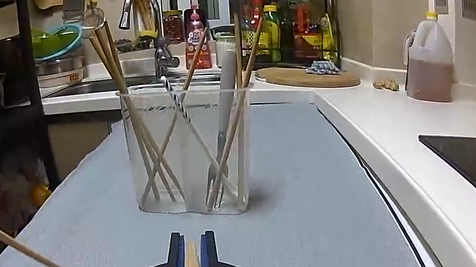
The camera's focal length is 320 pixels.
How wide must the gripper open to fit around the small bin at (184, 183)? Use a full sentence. Measured across, the small bin at (184, 183) comes to 14.1 cm.
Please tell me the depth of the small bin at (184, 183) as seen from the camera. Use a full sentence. The distance from the camera to the small bin at (184, 183) is 38.4 cm.
